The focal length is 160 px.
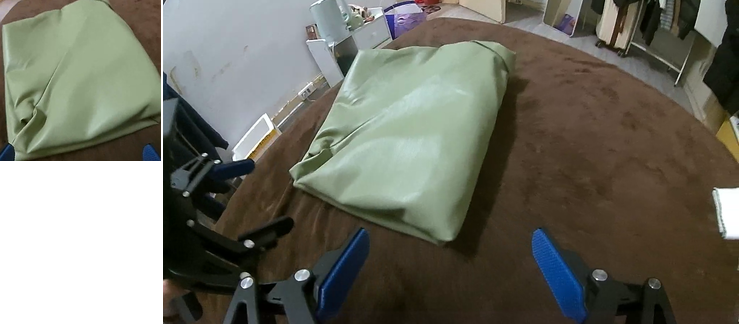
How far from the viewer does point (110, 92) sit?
183 mm

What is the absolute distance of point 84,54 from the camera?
220 mm

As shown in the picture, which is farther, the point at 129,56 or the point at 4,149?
the point at 129,56

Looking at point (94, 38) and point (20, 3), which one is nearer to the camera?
point (94, 38)

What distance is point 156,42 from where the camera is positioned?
1.001 ft

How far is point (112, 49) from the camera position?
21.6cm

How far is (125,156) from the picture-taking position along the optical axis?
0.574 feet

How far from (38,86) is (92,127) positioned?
0.088m

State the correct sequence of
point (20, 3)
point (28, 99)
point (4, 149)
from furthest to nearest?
point (20, 3), point (28, 99), point (4, 149)

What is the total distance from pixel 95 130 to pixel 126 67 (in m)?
0.089

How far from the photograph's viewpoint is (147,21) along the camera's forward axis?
36.0 centimetres

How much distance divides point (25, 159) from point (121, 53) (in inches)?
7.40

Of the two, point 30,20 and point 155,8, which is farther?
point 155,8

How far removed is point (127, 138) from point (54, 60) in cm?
14.7

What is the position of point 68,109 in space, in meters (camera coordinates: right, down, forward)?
(-0.013, 0.033, 0.179)

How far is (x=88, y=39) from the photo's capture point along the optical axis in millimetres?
236

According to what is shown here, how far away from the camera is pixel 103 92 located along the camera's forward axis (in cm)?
18.5

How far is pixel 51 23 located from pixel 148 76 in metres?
0.190

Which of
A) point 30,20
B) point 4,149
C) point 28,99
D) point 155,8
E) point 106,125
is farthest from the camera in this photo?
point 155,8

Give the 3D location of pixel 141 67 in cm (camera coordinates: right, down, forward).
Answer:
(7.7, -1.8, 19.3)

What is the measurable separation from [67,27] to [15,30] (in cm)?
9.5

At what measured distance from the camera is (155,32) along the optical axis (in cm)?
32.6

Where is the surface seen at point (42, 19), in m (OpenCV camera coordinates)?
(-0.072, -0.118, 0.282)
